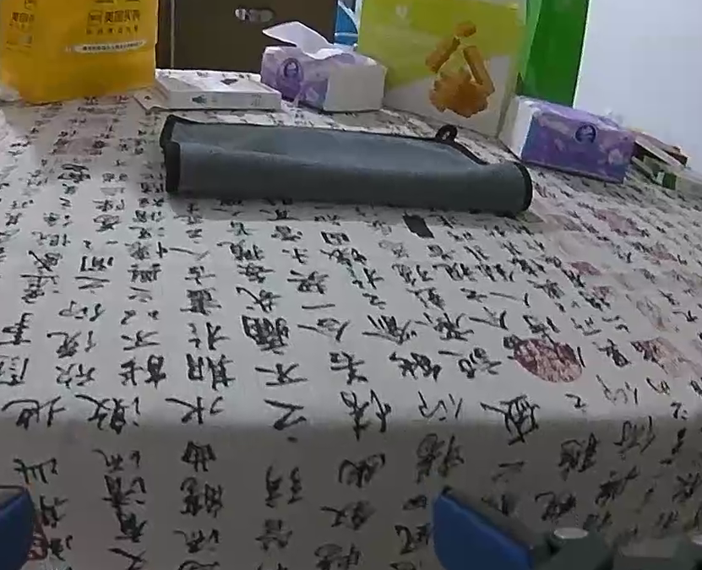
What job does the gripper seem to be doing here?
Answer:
Possibly folding or unfolding a cloth
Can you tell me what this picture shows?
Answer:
A gripper's jaws reach in over a table covered in a cloth printed with Chinese characters, with a folded cloth, tissue packs, boxes and a bag towards the back.
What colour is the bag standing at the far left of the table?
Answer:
The bag at the far left is yellow.
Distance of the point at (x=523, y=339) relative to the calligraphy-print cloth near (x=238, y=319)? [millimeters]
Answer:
About 150 millimeters, straight-line.
